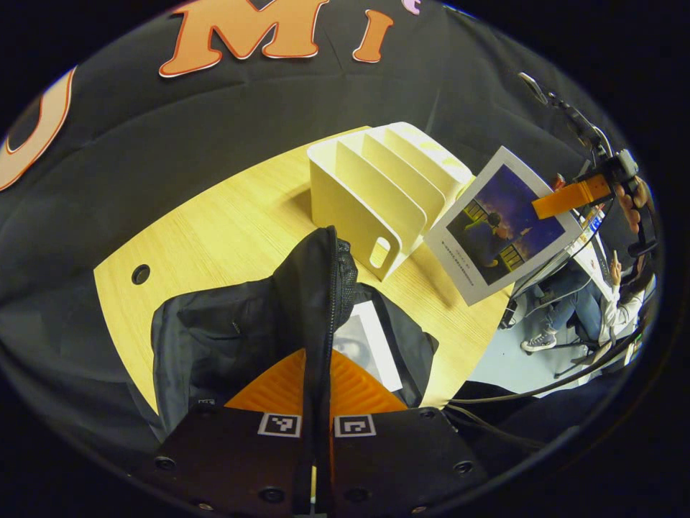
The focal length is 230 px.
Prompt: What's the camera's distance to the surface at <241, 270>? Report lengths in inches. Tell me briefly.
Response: The camera depth at the surface at <241, 270> is 15.7 in.

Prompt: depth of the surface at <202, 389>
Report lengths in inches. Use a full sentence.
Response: Measured from the camera, the surface at <202, 389> is 9.2 in away.

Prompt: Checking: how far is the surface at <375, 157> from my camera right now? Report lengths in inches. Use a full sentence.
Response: Judging by eye, the surface at <375, 157> is 17.7 in from the camera.

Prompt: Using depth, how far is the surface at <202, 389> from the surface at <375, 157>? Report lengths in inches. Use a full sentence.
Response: The surface at <202, 389> and the surface at <375, 157> sit about 22.8 in from each other.

